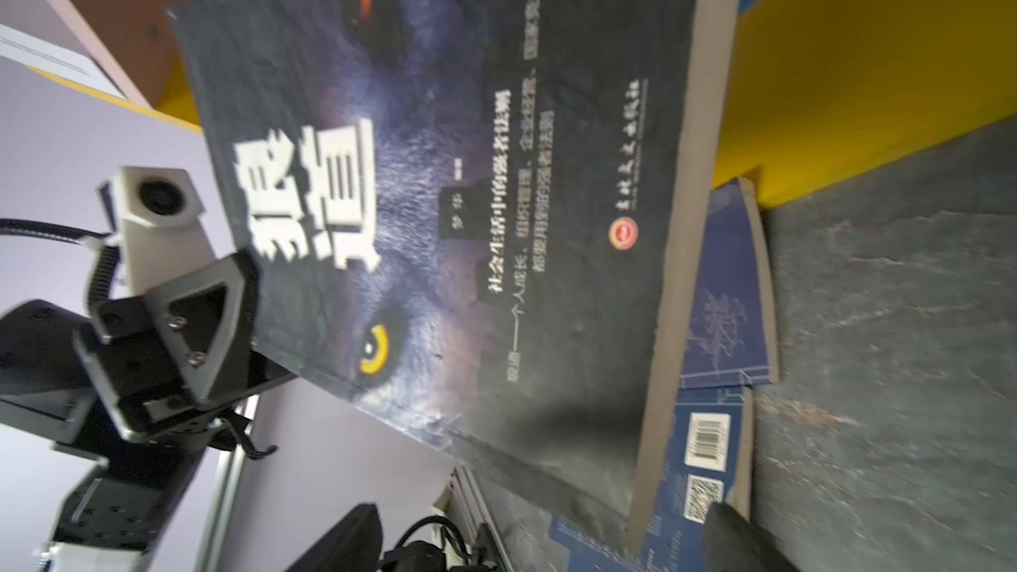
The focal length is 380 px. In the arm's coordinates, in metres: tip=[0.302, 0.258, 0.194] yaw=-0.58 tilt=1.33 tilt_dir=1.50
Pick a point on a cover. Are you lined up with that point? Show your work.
Cover: at (448, 139)
Where the gripper would land if lowered straight down: (904, 533)
Gap right in the image ≈ 0.029 m (measured in the arm's xy plane; from this camera angle, the point appears left of the landing spot)
Gap up in the image ≈ 0.081 m
Image right, in the arm's axes = (cos(yaw), sin(yaw)) = (cos(-0.58), sin(-0.58)) = (0.836, -0.548)
Image up, in the arm's axes = (-sin(yaw), cos(yaw)) = (0.548, 0.836)
Move = gap right × image right + gap up × image up = 0.029 × (0.836, -0.548) + 0.081 × (0.548, 0.836) = (0.069, 0.052) m
New position = tip + move = (0.302, 0.258) + (0.069, 0.052) = (0.371, 0.310) m
Length of the move = √(0.069² + 0.052²) = 0.086 m
Lined up (within 0.02 m)? 0.086 ≥ 0.02, so no
